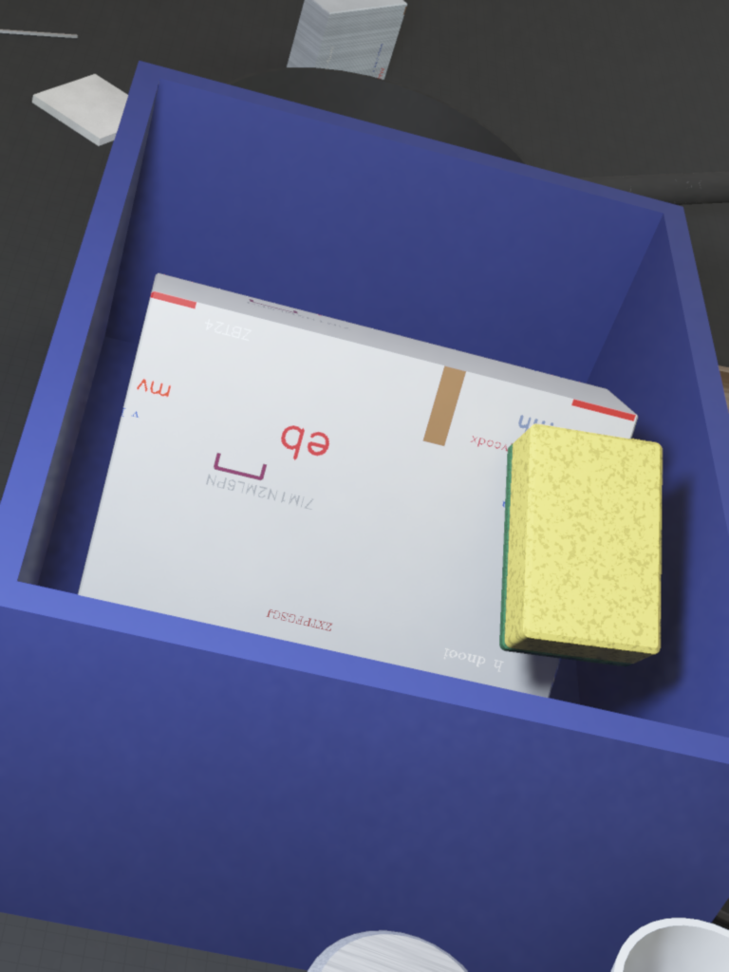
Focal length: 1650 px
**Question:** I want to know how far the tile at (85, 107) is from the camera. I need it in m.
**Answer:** 1.129 metres

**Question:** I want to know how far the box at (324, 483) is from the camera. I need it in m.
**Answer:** 0.698 metres

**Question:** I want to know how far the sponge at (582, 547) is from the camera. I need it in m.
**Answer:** 0.662 metres

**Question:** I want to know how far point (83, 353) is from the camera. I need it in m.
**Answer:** 0.675 metres

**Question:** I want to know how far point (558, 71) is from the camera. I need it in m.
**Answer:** 1.397 metres

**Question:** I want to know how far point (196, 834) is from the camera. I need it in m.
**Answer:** 0.621 metres

